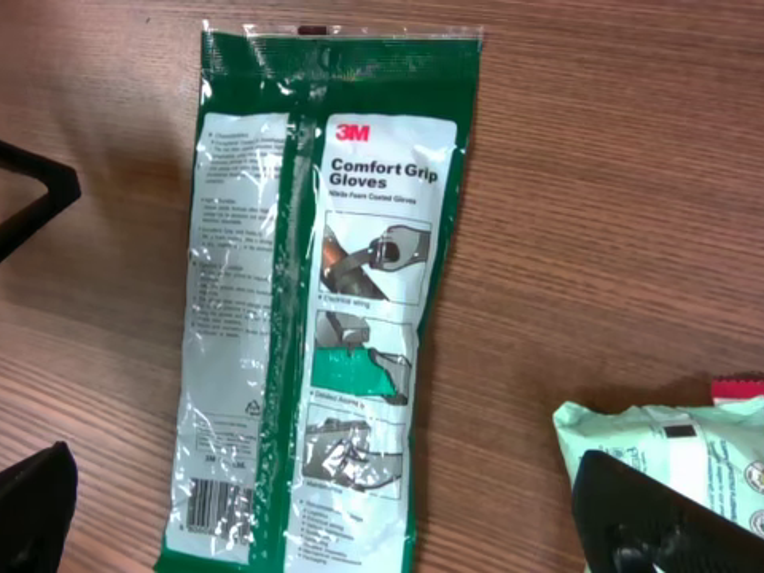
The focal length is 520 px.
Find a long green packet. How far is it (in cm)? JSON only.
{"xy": [338, 104], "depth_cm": 24.7}
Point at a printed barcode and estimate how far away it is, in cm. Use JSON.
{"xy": [218, 500], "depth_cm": 27.5}
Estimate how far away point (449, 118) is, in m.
0.239
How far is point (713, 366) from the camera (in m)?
0.221
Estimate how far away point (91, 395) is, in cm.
31.3
